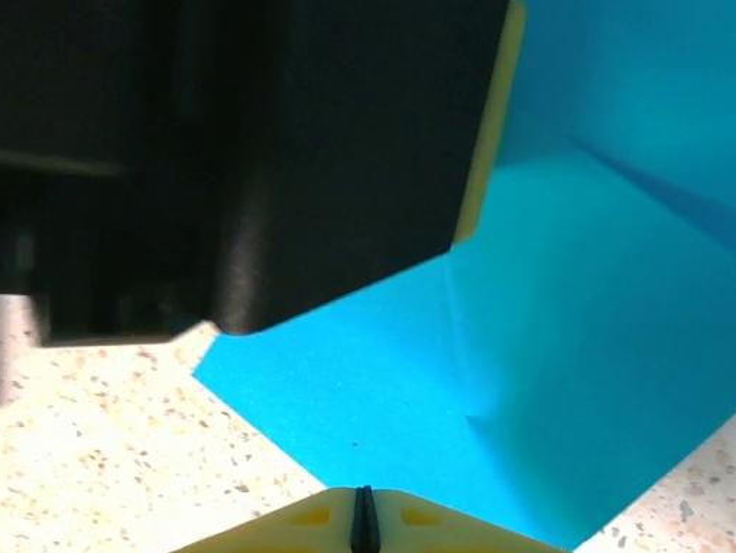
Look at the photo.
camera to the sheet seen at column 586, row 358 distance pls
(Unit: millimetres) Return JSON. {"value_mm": 118}
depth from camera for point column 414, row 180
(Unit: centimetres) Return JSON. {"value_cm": 7.7}
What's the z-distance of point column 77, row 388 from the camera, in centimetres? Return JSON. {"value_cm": 17.5}
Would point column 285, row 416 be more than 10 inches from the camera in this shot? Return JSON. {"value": false}
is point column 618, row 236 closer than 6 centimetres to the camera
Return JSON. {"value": false}
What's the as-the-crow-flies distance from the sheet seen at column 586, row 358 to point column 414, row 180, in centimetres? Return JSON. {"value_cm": 6.4}
